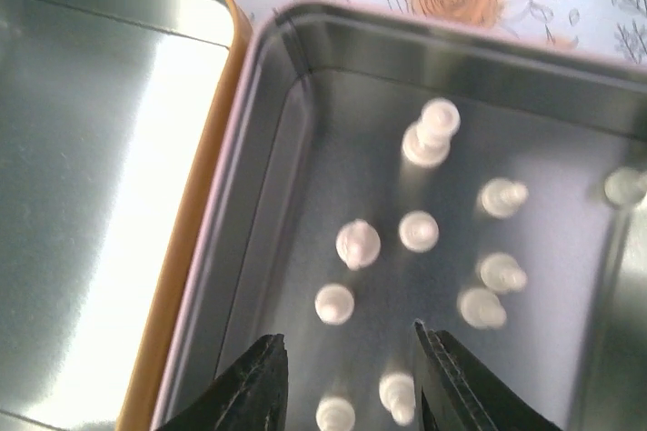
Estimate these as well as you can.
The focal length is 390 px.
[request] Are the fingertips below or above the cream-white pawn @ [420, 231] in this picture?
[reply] Below.
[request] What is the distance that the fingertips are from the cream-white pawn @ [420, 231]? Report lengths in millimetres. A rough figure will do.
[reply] About 75 mm.
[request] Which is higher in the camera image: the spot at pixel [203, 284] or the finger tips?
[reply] The spot at pixel [203, 284].
